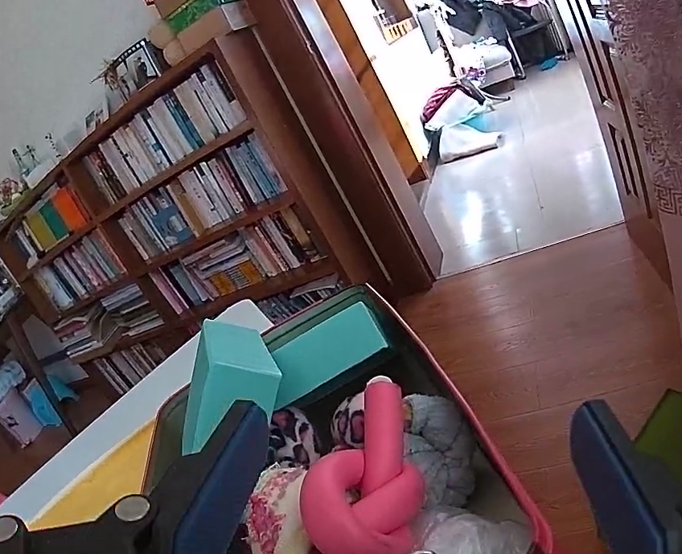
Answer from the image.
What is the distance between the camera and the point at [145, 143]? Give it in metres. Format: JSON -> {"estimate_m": 1.56}
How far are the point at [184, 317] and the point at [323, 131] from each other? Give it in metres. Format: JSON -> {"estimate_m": 0.90}
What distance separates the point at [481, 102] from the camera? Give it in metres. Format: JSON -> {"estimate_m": 2.98}
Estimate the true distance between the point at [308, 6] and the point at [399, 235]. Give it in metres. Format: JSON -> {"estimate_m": 0.84}
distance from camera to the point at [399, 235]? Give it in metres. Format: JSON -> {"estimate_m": 1.70}
